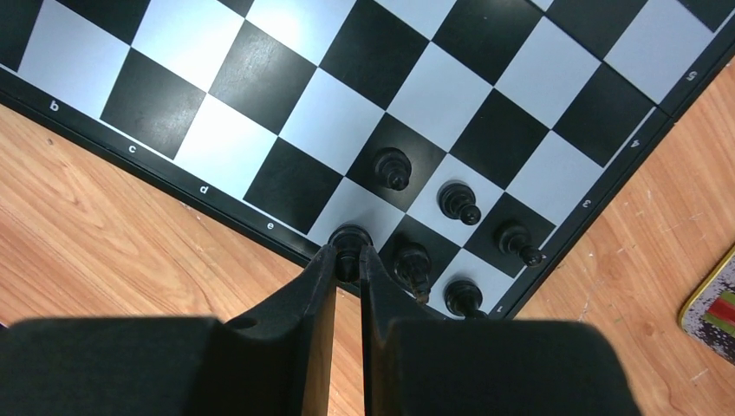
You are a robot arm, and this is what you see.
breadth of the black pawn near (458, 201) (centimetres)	1.4
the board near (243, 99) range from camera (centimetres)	14.7
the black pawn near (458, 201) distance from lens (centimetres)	15.6
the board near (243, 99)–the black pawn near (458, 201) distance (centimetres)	9.6
